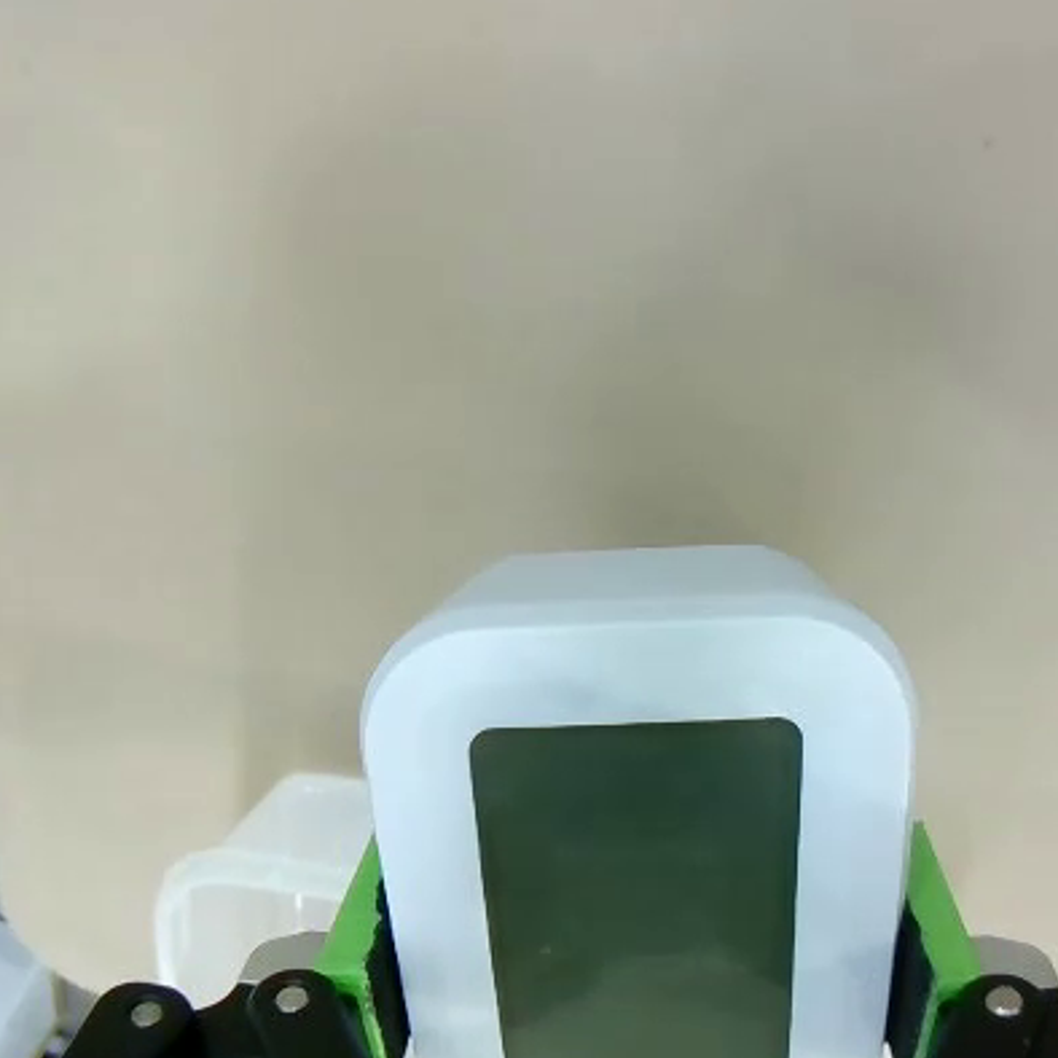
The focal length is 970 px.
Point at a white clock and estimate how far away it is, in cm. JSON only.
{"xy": [637, 755], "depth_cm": 10.5}
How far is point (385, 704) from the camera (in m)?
0.105
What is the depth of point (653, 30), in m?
0.307
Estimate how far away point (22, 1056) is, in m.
1.486
